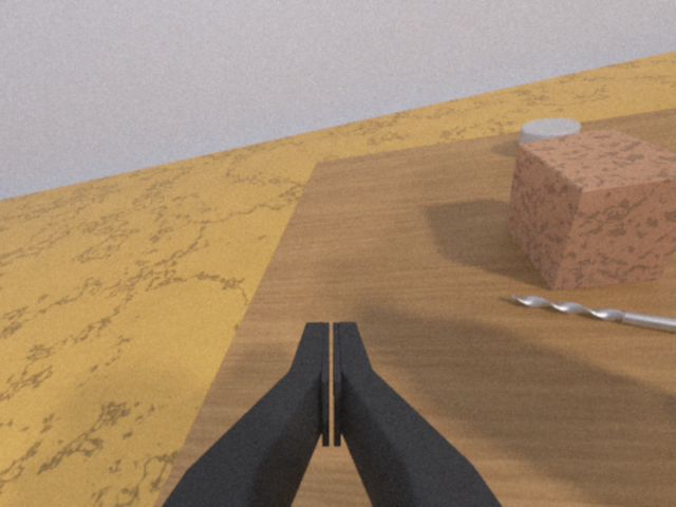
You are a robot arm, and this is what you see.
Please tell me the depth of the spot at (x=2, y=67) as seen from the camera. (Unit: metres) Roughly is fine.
It's 0.50 meters away.
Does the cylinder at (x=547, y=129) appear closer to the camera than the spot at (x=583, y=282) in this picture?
no
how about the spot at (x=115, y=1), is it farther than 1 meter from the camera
no
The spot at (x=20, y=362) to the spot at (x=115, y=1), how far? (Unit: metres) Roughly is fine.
Just about 0.54 meters.
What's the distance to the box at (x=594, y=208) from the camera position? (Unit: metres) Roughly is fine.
The box at (x=594, y=208) sits about 0.13 meters away.
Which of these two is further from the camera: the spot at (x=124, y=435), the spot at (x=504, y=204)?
The spot at (x=504, y=204) is farther.
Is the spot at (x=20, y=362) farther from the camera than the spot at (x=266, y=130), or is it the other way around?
My answer is the spot at (x=266, y=130).
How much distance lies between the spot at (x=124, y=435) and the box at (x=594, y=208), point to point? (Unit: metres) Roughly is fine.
Estimated: 0.24 meters.
